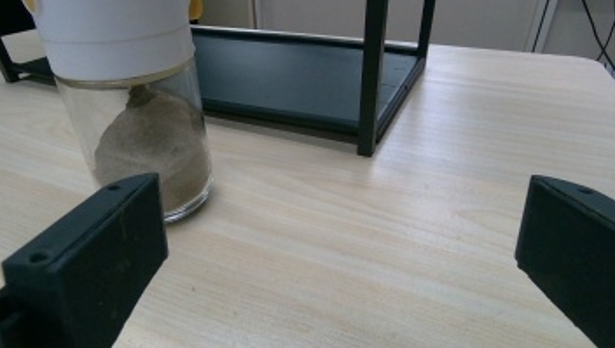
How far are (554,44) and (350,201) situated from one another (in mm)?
1341

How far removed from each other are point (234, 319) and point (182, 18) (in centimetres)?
16.4

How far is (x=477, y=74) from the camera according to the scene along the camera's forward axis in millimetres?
498

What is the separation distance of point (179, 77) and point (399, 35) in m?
1.383

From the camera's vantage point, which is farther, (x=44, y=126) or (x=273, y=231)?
(x=44, y=126)

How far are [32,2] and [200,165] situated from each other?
0.408ft

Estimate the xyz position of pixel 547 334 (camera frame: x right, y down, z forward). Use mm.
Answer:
(116, 77, 186)

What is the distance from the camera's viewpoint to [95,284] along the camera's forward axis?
0.066 m

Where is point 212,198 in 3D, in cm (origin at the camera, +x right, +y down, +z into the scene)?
(-7.0, 1.8, 27.8)

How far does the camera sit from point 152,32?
194 mm

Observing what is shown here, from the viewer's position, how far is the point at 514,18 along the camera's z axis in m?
1.258

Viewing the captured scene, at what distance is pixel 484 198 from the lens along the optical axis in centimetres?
27.6

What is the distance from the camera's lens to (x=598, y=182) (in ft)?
0.955

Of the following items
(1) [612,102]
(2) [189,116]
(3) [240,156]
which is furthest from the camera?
(1) [612,102]

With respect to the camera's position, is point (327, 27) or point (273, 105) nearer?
point (273, 105)

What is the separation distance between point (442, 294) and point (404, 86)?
0.872ft

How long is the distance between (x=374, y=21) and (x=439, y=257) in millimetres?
163

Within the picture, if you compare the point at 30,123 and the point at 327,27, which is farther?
the point at 327,27

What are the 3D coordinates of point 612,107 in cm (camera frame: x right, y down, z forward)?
(32.5, -7.1, 40.4)

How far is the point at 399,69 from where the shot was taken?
0.465m

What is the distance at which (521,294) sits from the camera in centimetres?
20.5

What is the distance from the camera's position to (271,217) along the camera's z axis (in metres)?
0.261

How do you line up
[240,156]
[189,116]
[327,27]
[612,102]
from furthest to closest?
1. [327,27]
2. [612,102]
3. [240,156]
4. [189,116]
